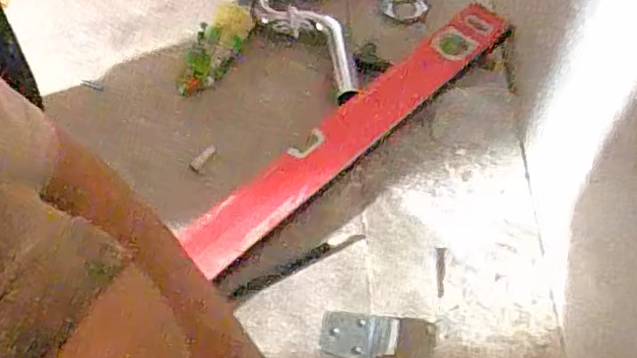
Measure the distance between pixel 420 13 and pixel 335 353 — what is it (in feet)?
1.584

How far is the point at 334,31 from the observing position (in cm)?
76.8

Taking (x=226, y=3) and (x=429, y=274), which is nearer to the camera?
(x=429, y=274)

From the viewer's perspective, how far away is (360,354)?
0.569 m

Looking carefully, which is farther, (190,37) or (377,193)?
(190,37)

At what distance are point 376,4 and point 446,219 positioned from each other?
1.125ft

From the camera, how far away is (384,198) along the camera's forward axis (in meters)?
0.664

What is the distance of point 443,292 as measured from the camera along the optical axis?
0.600m

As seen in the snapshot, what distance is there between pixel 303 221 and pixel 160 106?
274mm

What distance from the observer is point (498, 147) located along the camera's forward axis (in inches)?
27.08

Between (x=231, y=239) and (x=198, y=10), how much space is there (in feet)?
1.203

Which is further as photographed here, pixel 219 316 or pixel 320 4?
pixel 320 4

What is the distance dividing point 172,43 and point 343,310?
0.442 m

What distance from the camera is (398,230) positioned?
0.641 metres

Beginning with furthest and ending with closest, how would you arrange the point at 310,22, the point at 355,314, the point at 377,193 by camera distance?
the point at 310,22, the point at 377,193, the point at 355,314

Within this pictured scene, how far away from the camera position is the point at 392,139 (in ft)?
2.275

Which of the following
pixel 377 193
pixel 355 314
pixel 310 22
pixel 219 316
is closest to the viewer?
pixel 219 316

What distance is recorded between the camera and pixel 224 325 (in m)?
0.394

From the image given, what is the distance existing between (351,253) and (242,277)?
0.363 ft

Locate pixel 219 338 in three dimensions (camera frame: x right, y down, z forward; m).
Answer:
(-0.062, 0.100, 0.392)

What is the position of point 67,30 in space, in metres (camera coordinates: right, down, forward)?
(-0.349, -0.207, 0.841)

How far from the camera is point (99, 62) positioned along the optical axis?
0.803 meters

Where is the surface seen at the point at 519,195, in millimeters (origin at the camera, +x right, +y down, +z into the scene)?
(210, 17, 659)
